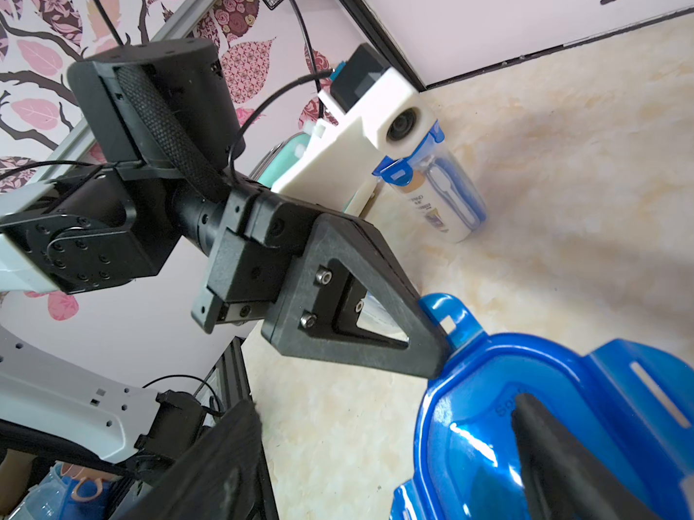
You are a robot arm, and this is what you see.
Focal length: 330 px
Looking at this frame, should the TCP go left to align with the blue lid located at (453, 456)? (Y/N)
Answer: N.
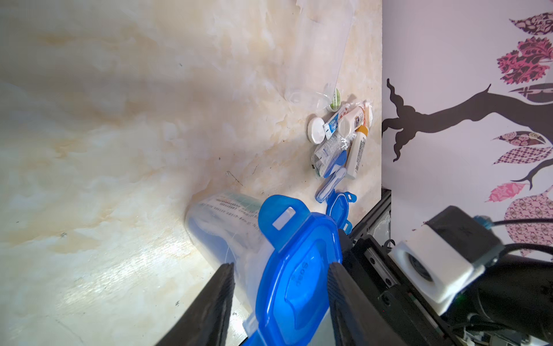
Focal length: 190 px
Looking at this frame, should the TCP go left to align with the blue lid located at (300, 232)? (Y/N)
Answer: N.
